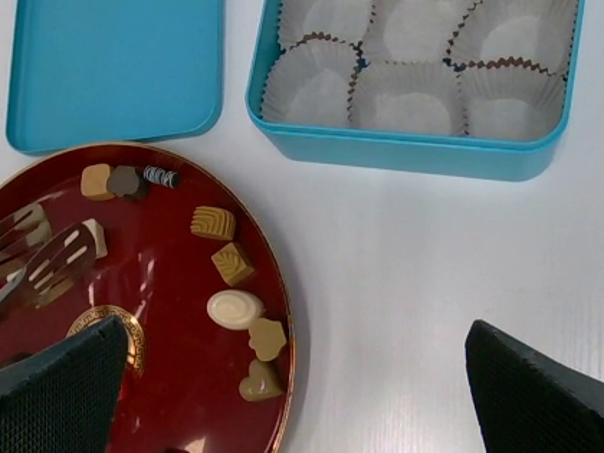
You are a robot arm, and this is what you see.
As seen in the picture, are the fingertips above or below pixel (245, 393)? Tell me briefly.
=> In the picture, the fingertips are above pixel (245, 393).
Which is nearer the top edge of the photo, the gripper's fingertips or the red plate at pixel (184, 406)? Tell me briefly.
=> The gripper's fingertips are closer to the top edge than the red plate at pixel (184, 406).
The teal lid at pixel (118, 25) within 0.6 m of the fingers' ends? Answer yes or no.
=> Yes
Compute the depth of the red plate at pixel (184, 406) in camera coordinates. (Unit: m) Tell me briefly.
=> Close to 0.382 m.
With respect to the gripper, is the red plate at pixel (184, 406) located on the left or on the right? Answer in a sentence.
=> Pretty sure it's left.
